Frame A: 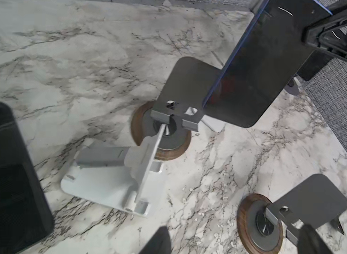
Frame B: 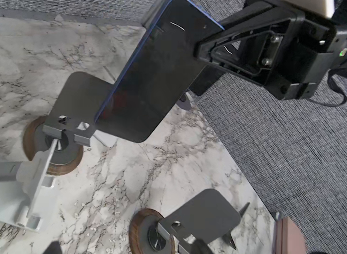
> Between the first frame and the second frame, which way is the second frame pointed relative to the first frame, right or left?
right
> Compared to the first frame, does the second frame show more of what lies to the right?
yes
